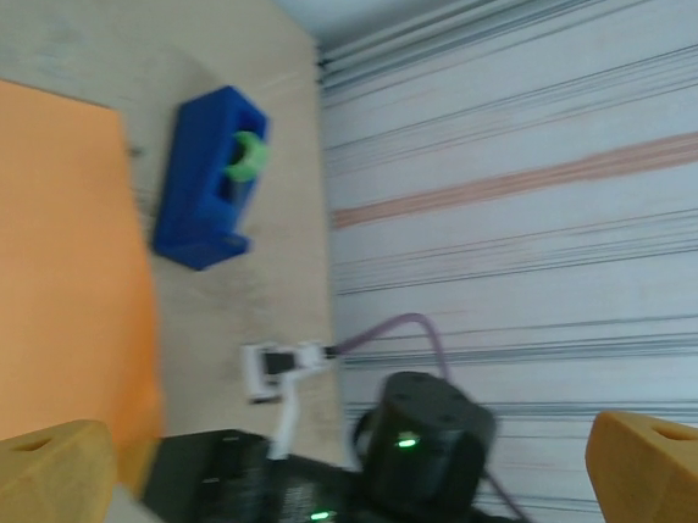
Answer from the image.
What is the true 3D distance from the dispenser at (212, 174) to the point at (334, 410)? Measure in centimetres. -> 36.7
ok so the point at (334, 410) and the point at (99, 178), which one is further away from the camera in this shot -> point at (334, 410)
How far does the dispenser at (212, 174) lie from the point of view of this shot? Measure in centimetres. -> 39.4
Give the depth of the point at (175, 354) relative to the camera. Measure in centimetres. -> 40.5
I want to know how far the point at (187, 278) is from the camera. Measure in centimetres. -> 42.9
Please report the distance between the lens and the point at (144, 329). Measure in centimetres. -> 38.2
